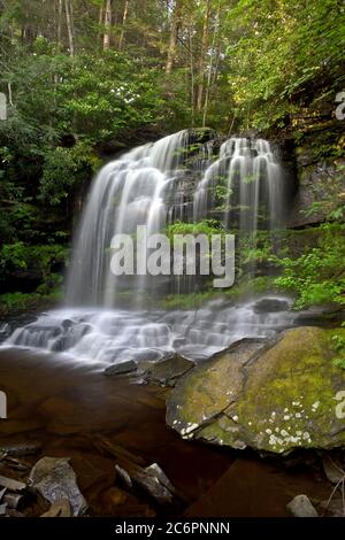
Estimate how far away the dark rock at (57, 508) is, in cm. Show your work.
Edges: (40, 515), (71, 515)
Physical size: about 22.2 cm
Apparent size = 71 - 40 = 31 px
Focal length: about 360 px
Depth = focal length * physical size / apparent size = 360 * 22.2 / 31 = 257.8 cm
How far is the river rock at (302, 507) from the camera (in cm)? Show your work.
Edges: (286, 507), (315, 507)
Physical size: about 20.1 cm
Apparent size = 315 - 286 = 29 px
Depth = focal length * physical size / apparent size = 360 * 20.1 / 29 = 249.5 cm
